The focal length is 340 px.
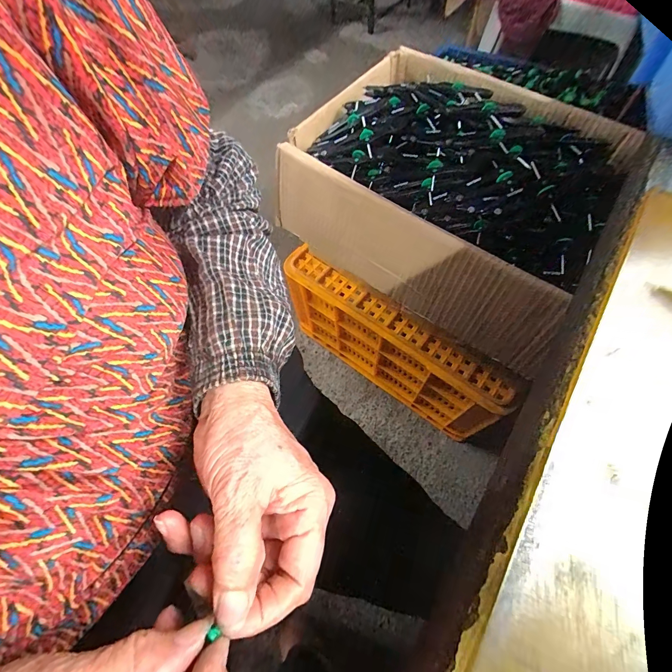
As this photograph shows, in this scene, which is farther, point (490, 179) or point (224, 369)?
point (490, 179)

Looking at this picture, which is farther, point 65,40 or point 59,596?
point 59,596

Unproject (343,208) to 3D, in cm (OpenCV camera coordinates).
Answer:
(0.9, -15.4, 41.0)

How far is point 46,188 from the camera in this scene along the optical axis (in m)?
0.133

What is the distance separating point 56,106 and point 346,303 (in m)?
0.488

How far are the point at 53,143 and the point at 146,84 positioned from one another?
0.077 meters

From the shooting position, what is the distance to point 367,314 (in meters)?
0.591

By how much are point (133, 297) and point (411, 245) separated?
28.7 cm

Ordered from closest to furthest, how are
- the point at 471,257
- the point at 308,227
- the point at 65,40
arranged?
the point at 65,40, the point at 471,257, the point at 308,227

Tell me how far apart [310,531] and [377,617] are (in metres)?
0.606

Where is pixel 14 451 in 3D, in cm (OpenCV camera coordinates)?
(-13.6, 4.9, 14.3)

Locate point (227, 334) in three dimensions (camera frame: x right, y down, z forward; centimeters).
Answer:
(-6.7, -0.1, 21.0)

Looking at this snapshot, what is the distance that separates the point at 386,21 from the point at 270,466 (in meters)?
2.030

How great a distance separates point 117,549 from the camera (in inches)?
8.09

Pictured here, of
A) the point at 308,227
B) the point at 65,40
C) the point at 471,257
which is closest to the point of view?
the point at 65,40

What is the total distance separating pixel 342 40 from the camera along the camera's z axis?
5.153 feet

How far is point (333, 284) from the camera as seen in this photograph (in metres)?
0.621

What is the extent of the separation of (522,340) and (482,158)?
8.08 inches

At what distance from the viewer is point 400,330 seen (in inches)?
23.10

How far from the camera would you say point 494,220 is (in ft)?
1.164

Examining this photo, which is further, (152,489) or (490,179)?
(490,179)

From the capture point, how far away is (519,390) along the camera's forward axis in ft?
1.699

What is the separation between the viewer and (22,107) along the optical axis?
0.398 feet
